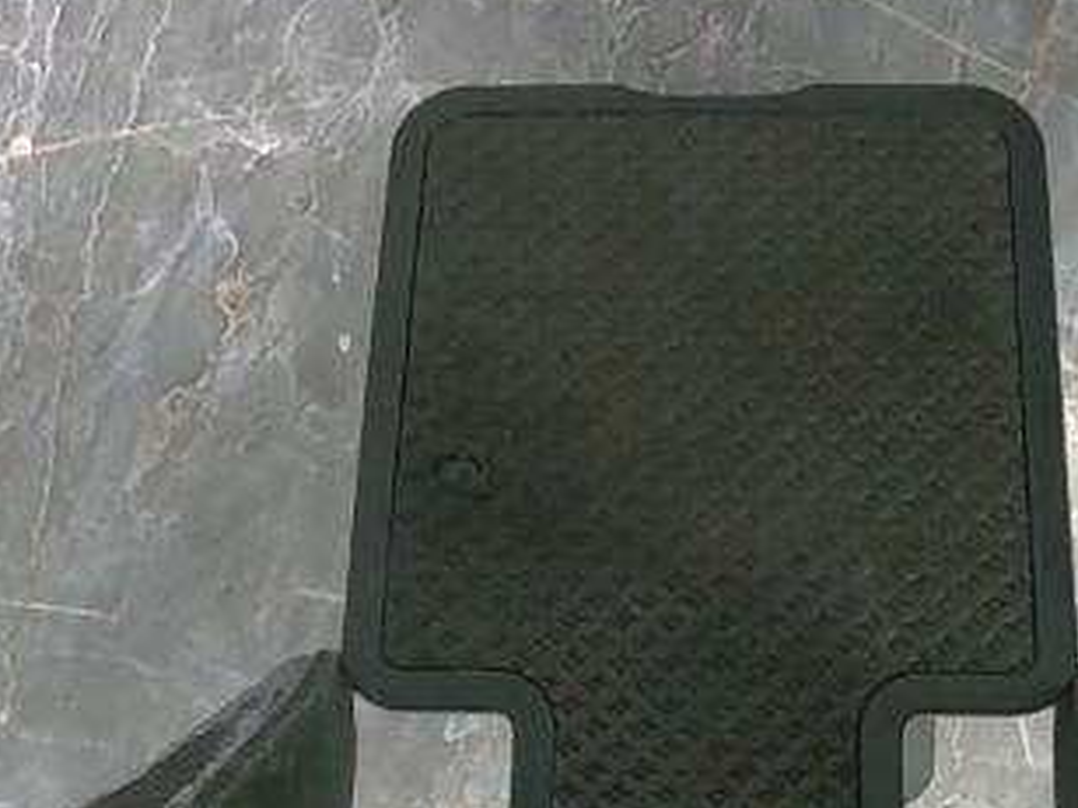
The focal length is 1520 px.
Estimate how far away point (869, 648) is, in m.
0.140
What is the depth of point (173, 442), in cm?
28.2
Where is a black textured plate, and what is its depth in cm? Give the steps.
Pixel: (708, 505)
Endpoints: (355, 559), (1069, 559)
Size in pixels = 1069 − 355 = 714 px
Actual size ≈ 6.7 cm
Depth = focal length × actual size / size in pixels = 1520 × 6.7 / 714 = 14.3 cm
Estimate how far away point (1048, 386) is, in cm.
14.8
